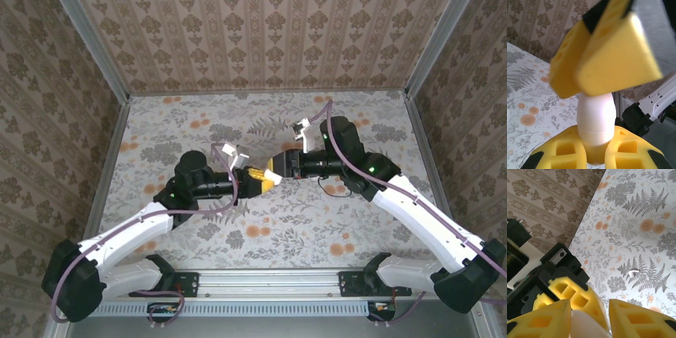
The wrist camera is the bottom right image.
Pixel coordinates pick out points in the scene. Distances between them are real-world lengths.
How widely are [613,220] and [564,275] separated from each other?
433 millimetres

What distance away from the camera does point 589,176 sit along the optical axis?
2.313 ft

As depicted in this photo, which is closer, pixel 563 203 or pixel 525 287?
pixel 525 287

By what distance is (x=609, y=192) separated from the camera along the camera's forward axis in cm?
59.1

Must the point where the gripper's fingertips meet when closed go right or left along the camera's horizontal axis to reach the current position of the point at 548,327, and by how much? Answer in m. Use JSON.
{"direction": "left", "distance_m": 0.018}

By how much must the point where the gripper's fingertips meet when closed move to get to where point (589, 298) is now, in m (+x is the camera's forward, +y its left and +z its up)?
(0.026, 0.001, -0.004)

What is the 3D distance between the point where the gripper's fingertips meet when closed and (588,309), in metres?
0.024

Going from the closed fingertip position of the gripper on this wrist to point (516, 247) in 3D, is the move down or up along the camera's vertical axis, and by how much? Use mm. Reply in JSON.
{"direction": "up", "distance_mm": 40}

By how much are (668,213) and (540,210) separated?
533 millimetres

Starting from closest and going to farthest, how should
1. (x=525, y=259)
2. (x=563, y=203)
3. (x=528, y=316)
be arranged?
1. (x=528, y=316)
2. (x=525, y=259)
3. (x=563, y=203)

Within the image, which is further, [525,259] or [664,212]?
[664,212]

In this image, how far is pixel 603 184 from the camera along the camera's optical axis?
643 millimetres

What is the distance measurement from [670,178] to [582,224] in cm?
39.5

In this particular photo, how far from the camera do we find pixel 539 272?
0.144 metres

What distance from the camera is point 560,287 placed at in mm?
132

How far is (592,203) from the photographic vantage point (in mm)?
669

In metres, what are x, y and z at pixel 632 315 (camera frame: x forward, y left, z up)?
(0.070, -0.021, -0.032)

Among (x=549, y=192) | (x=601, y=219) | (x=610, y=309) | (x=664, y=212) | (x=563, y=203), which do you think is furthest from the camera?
(x=563, y=203)

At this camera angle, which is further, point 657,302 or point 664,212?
point 664,212

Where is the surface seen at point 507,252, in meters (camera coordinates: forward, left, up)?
(0.106, 0.066, 0.001)

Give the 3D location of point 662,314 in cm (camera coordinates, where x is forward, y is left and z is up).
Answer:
(6.9, -3.6, -3.1)

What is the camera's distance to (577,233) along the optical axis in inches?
27.20

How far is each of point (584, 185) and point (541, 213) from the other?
26.6cm

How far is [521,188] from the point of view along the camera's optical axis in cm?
56.9

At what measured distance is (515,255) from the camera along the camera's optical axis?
114 mm

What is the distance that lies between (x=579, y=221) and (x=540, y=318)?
0.737 metres

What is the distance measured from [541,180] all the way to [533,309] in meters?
0.629
